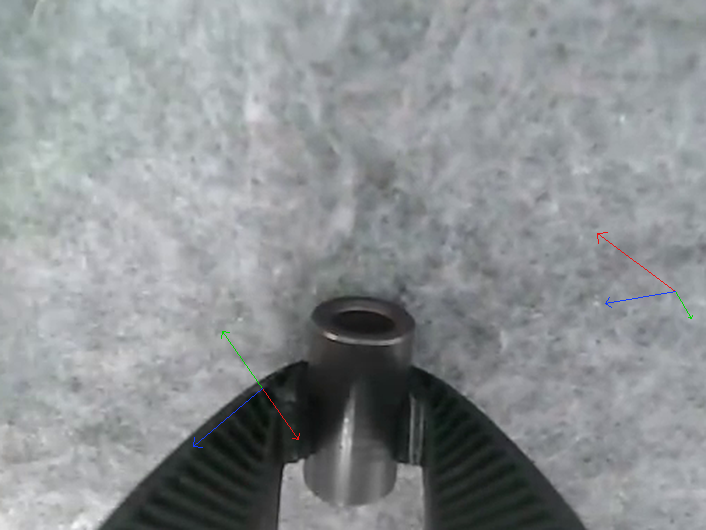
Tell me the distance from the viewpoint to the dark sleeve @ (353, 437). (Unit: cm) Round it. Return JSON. {"estimate_cm": 11}
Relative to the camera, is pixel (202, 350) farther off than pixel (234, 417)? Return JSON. {"estimate": true}
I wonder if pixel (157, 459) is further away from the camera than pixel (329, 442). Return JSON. {"estimate": true}
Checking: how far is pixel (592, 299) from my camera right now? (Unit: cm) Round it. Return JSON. {"estimate_cm": 12}
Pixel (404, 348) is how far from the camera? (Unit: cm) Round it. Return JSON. {"estimate_cm": 11}
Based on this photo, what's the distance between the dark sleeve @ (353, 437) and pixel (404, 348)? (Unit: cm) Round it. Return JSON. {"estimate_cm": 2}
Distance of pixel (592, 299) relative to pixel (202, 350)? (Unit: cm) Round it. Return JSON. {"estimate_cm": 8}
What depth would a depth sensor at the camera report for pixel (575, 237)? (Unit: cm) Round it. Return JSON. {"estimate_cm": 11}
